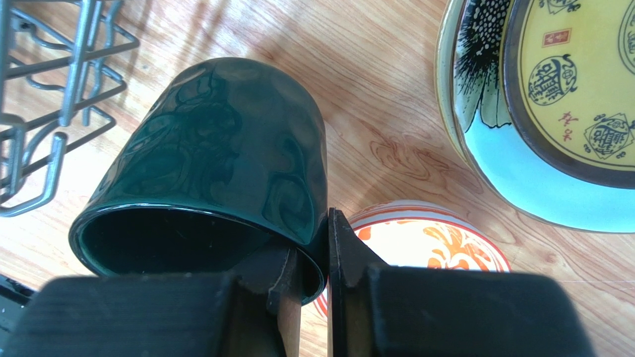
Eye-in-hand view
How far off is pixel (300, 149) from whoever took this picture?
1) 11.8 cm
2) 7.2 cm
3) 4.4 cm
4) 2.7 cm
1
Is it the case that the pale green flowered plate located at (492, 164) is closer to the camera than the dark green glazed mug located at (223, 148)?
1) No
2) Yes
1
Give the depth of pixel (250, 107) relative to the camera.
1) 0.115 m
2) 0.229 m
1
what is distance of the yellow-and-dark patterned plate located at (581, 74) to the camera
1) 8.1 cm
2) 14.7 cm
2
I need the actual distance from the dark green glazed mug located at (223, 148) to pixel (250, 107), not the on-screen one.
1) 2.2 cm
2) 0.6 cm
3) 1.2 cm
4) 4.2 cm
1
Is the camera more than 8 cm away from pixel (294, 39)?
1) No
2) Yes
2
